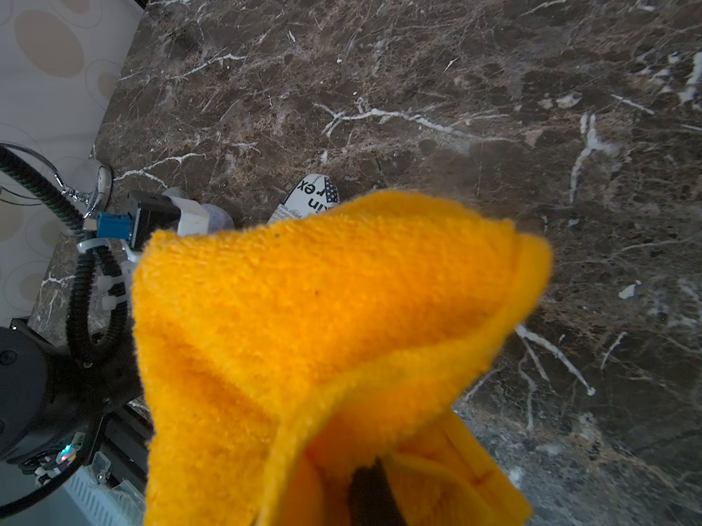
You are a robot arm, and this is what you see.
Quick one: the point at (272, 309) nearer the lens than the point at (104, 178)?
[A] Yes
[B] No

[A] Yes

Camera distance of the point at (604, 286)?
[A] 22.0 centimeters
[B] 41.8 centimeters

[A] 22.0 centimeters

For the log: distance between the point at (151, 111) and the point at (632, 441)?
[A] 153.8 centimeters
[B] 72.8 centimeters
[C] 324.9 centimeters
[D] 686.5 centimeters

[B] 72.8 centimeters

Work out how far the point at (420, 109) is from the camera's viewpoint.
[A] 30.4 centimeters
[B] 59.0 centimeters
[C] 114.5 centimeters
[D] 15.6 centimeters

[A] 30.4 centimeters

